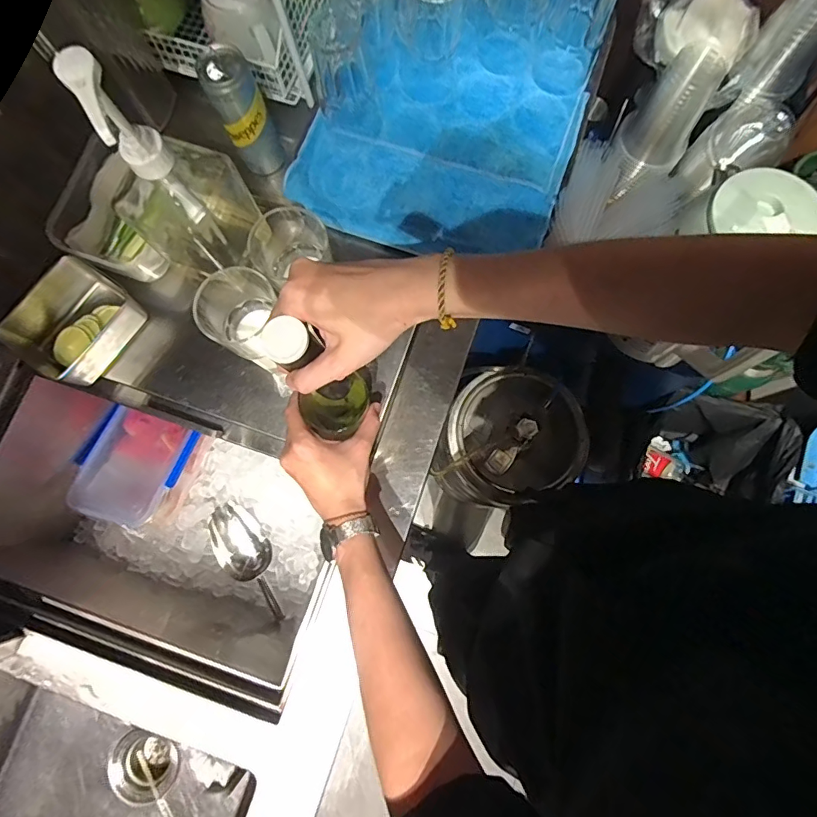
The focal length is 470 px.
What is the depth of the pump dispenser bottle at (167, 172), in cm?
48.3
